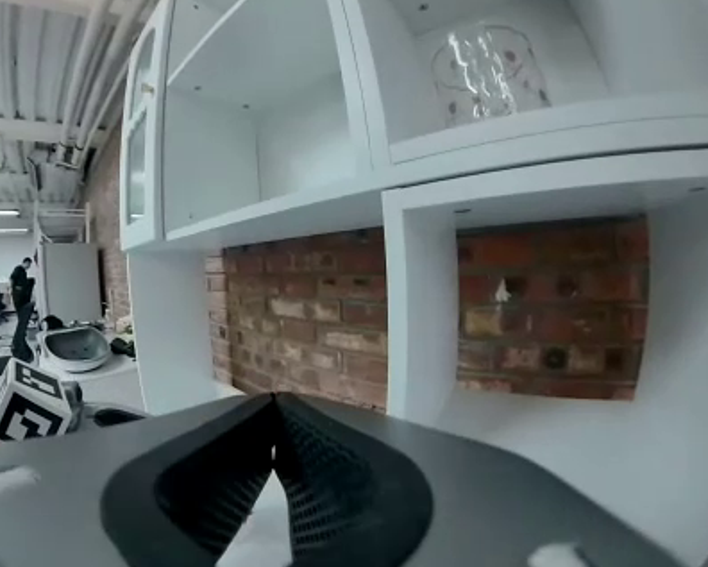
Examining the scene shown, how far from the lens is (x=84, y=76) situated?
932mm

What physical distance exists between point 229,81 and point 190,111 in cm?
10.6

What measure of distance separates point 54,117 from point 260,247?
3202 mm

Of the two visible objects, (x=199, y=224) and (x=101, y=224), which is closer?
(x=199, y=224)

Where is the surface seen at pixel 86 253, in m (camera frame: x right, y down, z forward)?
(-2.424, -0.248, 1.713)

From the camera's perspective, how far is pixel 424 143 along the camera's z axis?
17.7 cm

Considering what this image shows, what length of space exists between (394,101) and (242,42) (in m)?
0.338

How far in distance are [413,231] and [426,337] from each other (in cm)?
9.5

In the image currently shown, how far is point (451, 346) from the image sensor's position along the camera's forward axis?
14.16 inches

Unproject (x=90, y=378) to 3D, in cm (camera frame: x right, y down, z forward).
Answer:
(-112.0, 46.0, 80.7)

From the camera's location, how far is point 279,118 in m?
0.541

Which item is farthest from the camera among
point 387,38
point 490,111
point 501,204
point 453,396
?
point 453,396

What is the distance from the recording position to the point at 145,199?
15.53 inches

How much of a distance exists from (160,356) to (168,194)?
0.493m

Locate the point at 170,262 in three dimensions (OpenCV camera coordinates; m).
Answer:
(-0.516, -0.057, 0.653)

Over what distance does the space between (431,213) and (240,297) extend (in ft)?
2.311

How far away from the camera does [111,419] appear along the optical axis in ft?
0.693

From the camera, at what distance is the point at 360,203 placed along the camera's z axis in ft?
0.824

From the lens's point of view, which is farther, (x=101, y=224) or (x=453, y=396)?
(x=101, y=224)

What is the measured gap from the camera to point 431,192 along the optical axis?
18.2 centimetres

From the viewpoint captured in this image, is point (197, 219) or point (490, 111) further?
point (197, 219)

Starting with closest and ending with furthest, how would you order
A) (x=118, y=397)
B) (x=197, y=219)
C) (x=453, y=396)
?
(x=453, y=396)
(x=197, y=219)
(x=118, y=397)

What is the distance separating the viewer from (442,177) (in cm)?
17.9
